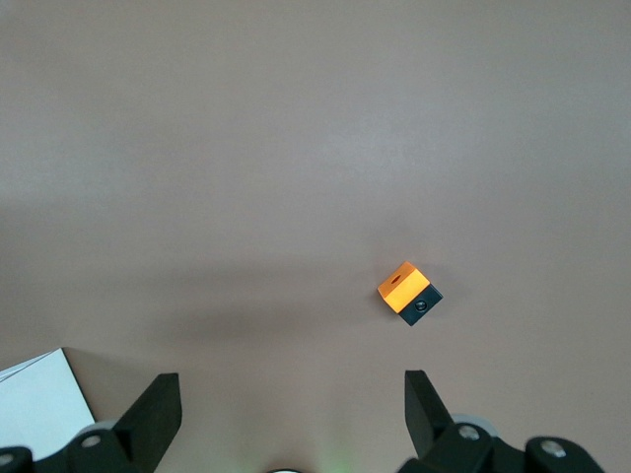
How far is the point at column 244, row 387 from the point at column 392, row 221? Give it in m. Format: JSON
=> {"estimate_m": 0.41}
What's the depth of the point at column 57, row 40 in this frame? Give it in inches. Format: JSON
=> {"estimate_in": 25}
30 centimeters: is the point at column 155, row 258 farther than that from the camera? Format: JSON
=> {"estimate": true}
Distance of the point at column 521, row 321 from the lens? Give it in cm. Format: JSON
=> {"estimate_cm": 68}
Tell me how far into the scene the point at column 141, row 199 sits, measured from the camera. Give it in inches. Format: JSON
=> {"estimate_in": 26}
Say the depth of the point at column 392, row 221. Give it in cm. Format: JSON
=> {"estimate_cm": 67}
